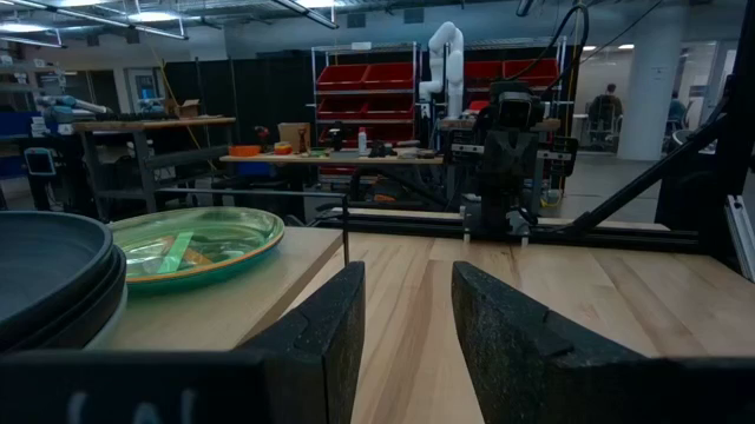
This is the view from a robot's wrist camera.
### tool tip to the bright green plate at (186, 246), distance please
24.9 cm away.

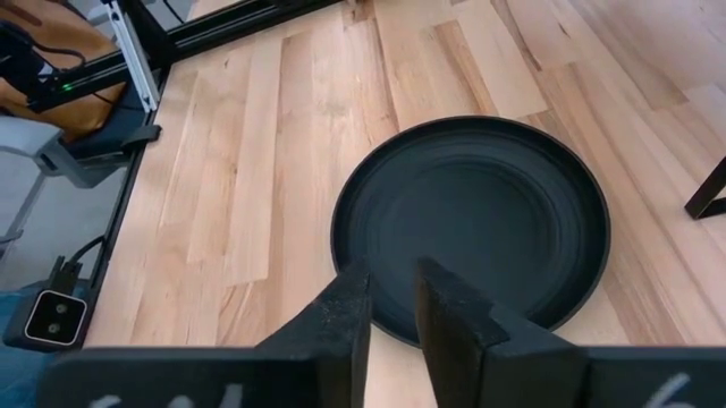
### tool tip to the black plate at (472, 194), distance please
20.9 cm away.

